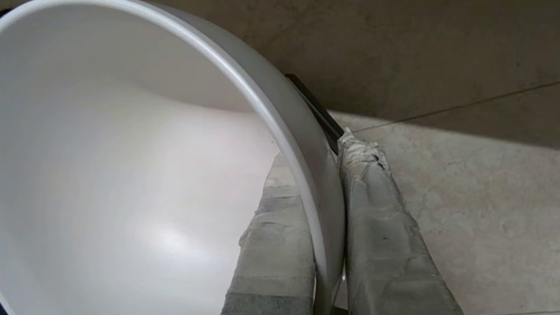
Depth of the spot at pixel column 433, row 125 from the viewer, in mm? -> approx. 673mm
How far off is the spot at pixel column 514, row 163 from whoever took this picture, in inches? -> approx. 25.0in
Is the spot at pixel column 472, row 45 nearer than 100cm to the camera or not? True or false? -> true
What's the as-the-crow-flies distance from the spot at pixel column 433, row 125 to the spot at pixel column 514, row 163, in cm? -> approx. 13.0cm
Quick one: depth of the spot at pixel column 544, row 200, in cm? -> approx. 62.7cm
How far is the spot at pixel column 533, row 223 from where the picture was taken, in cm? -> approx. 63.9cm
